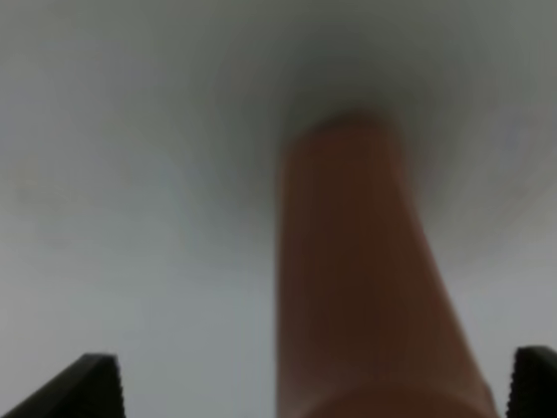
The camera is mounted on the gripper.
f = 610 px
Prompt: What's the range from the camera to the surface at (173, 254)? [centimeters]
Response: 15.9 centimeters.

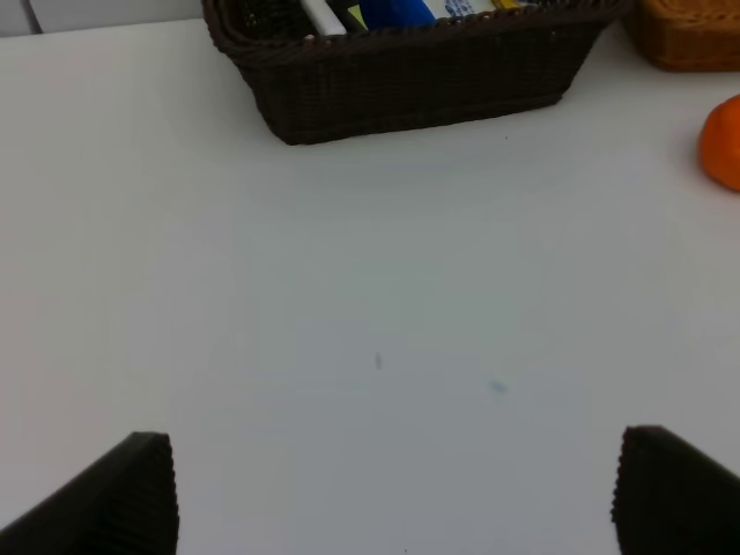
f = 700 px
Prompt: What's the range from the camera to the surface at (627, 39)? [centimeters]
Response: 62.8 centimeters.

